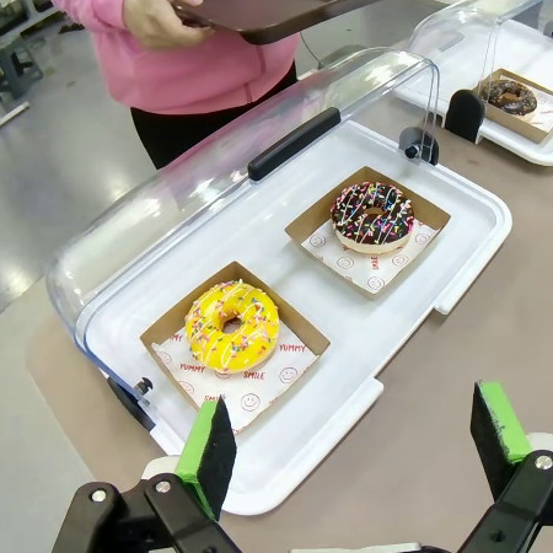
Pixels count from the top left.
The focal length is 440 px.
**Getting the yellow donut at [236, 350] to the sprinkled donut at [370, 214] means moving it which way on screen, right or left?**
right

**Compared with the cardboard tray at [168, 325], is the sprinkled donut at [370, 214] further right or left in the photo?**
right

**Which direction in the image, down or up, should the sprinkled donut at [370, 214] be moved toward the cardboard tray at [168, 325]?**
down

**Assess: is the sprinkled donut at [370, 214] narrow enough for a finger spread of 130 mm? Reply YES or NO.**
YES

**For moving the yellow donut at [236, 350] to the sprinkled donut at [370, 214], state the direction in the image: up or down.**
up

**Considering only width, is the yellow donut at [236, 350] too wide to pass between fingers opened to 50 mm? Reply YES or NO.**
YES

